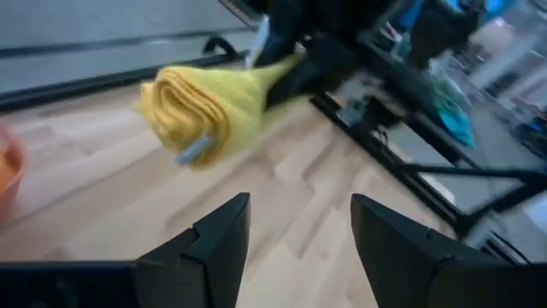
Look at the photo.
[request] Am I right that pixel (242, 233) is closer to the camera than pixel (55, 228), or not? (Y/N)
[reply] Y
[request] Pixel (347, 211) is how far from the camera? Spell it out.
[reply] Four hundred ninety-one millimetres
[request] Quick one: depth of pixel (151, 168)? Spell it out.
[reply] Three hundred sixty-six millimetres
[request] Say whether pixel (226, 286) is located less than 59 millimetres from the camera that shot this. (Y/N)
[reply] N
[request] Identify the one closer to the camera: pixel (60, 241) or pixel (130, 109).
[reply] Pixel (60, 241)
